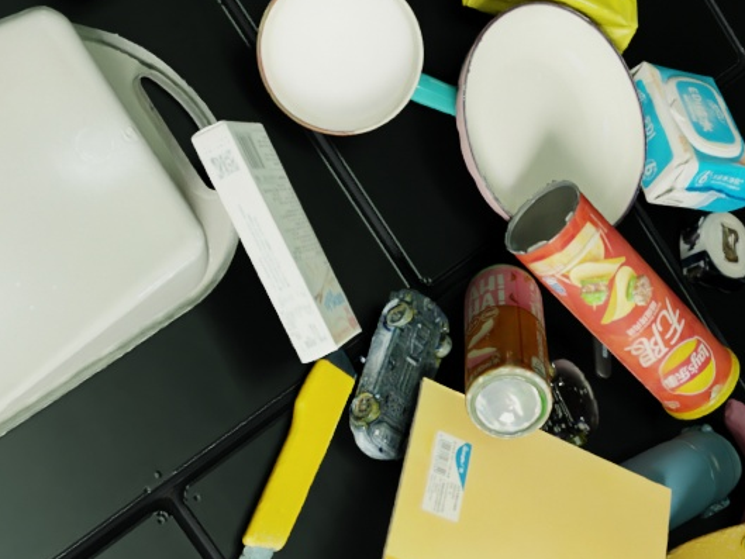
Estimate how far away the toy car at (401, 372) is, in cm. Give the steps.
Opposite edges: (431, 299), (360, 451)
Actual span across the view ≈ 11.5 cm
Span in pixels = sqrt((431 - 360)^2 + (451 - 299)^2) = 168 px
Focal length ≈ 1290 px
Distance from the camera = focal length * actual span / span in pixels = 1290 * 11.5 / 168 = 88.3 cm
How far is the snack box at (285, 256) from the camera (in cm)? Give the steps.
Opposite edges: (220, 120), (336, 350)
Actual span across the view ≈ 16.6 cm
Span in pixels = sqrt((336 - 220)^2 + (350 - 120)^2) = 258 px
Distance from the camera = focal length * actual span / span in pixels = 1290 * 16.6 / 258 = 83.0 cm
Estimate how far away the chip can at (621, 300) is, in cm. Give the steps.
Opposite edges: (526, 202), (725, 402)
Actual span across the view ≈ 21.7 cm
Span in pixels = sqrt((725 - 526)^2 + (402 - 202)^2) = 282 px
Distance from the camera = focal length * actual span / span in pixels = 1290 * 21.7 / 282 = 99.3 cm
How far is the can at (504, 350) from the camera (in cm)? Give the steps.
Opposite edges: (505, 264), (510, 437)
Actual span across the view ≈ 12.1 cm
Span in pixels = sqrt((510 - 505)^2 + (437 - 264)^2) = 173 px
Distance from the camera = focal length * actual span / span in pixels = 1290 * 12.1 / 173 = 90.2 cm
